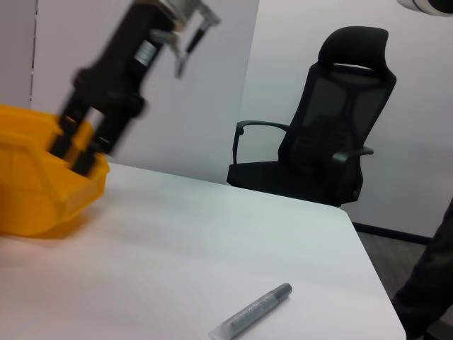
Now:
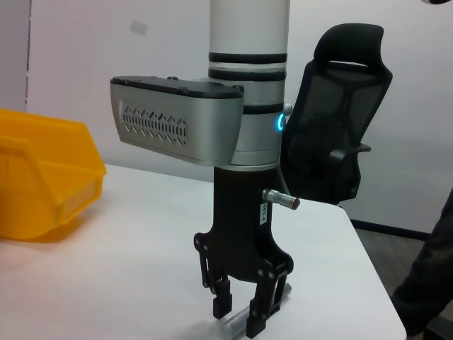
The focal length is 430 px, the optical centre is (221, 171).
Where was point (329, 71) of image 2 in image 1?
[333, 73]
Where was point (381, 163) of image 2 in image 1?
[383, 167]
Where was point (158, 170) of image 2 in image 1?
[161, 169]
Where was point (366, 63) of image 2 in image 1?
[370, 66]
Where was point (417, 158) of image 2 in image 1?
[420, 162]
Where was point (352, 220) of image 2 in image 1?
[355, 223]
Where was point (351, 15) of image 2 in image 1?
[356, 18]
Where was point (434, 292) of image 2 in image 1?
[434, 296]
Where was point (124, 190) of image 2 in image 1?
[126, 189]
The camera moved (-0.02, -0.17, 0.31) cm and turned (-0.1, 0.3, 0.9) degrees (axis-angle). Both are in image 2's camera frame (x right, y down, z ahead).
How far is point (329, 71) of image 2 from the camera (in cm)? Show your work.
In image 1: (333, 73)
Lens distortion: small
Without the rotation = (333, 73) rotated by (0.1, -0.3, -0.9) degrees = (329, 71)
Shift in x = 329 - 329 = 0 px, too small to triangulate
Depth: about 226.3 cm
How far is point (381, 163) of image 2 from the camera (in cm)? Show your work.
In image 1: (383, 167)
Lens distortion: small
Without the rotation = (383, 167) rotated by (0.1, -0.3, -0.9) degrees = (380, 164)
Shift in x = 380 - 381 = -1 px, too small to triangulate
Depth: about 279.1 cm
